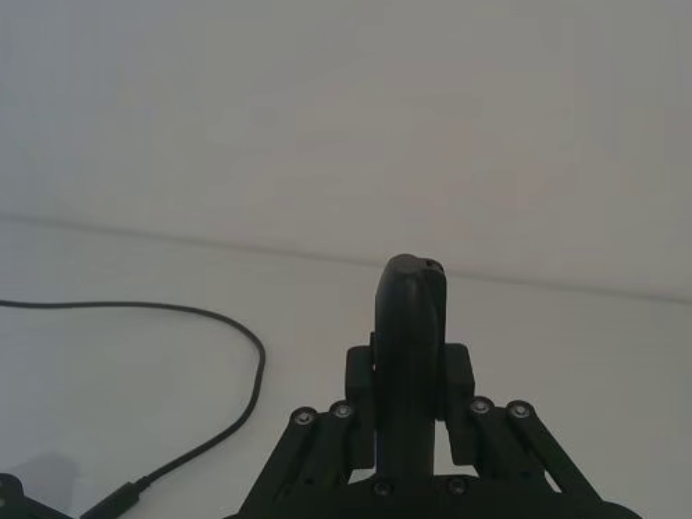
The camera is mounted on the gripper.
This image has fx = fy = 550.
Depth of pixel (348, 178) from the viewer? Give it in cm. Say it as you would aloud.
fifty-three centimetres
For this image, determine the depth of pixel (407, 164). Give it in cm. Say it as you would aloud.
fifty-one centimetres
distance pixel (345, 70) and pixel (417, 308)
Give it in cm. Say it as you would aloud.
thirty-eight centimetres
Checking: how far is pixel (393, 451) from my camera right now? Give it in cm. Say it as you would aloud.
sixteen centimetres
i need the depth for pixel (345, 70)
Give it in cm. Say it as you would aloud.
forty-eight centimetres
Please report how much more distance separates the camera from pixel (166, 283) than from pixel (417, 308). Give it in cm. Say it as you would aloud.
thirty-five centimetres
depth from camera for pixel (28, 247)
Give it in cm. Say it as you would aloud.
fifty-six centimetres
